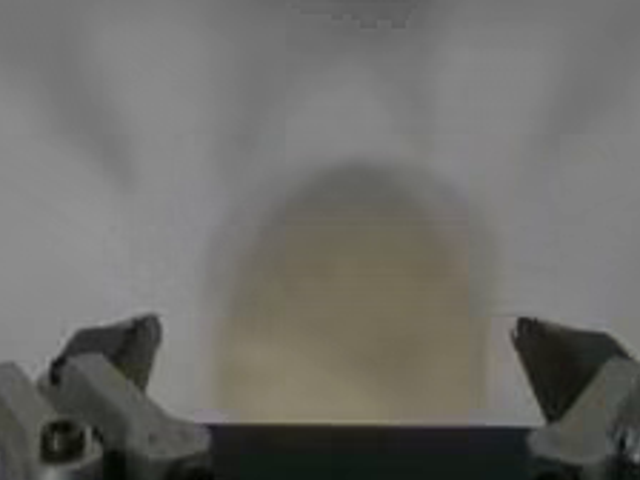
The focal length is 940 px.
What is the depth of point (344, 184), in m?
0.286
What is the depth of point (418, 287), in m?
0.288
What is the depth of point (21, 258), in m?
0.275
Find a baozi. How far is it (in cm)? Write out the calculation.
Pixel: (352, 292)
Endpoints: (227, 297), (475, 297)
Span in the image = 475 − 227 = 248 px
Physical span ≈ 7.7 cm
Depth = focal length × physical span ÷ span in the image = 940 × 7.7 ÷ 248 = 29.2 cm
